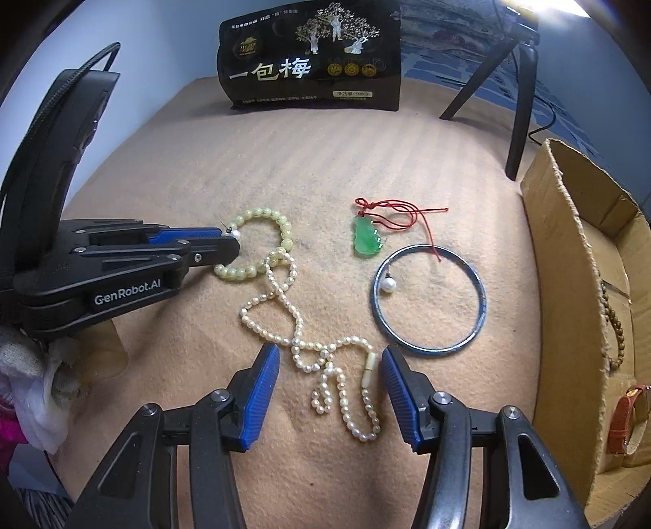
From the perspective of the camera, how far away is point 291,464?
10.2 cm

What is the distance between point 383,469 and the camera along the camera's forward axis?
0.318ft

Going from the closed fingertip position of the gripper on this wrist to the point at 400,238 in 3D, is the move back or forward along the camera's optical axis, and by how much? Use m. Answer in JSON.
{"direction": "forward", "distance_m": 0.027}

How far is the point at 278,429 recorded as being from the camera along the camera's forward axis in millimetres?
111

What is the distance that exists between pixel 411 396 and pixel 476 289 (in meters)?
0.093

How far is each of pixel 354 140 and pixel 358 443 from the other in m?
0.245

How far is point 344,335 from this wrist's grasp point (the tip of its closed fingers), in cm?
1.2

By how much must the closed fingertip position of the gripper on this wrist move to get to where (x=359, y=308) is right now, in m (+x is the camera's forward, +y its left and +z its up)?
(0.009, -0.017, 0.022)

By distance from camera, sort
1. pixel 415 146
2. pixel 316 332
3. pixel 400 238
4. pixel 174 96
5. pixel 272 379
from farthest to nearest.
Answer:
1. pixel 174 96
2. pixel 415 146
3. pixel 400 238
4. pixel 316 332
5. pixel 272 379

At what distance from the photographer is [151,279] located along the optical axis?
8.2 cm

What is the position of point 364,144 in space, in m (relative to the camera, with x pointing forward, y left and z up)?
(0.210, -0.035, 0.131)

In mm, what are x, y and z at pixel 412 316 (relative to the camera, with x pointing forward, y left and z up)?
(132, -47, -19)

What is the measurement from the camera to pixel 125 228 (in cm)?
12.3

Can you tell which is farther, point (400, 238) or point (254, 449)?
point (400, 238)

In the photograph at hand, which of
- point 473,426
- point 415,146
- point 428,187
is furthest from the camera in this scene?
point 415,146

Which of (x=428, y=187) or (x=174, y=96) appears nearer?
(x=428, y=187)

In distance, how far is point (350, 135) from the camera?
0.220 m

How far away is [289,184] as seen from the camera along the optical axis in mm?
190

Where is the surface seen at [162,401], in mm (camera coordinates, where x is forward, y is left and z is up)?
(119, 104, -75)

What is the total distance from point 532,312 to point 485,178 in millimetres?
131

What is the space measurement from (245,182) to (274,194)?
37 mm

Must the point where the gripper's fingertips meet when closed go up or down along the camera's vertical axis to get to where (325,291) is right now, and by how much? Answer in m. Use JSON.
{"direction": "up", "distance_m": 0.031}

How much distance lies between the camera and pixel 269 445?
0.108m

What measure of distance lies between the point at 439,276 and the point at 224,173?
0.206 m

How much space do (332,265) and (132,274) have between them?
110mm

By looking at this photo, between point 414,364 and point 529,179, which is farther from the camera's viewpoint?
point 529,179

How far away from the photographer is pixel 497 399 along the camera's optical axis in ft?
0.341
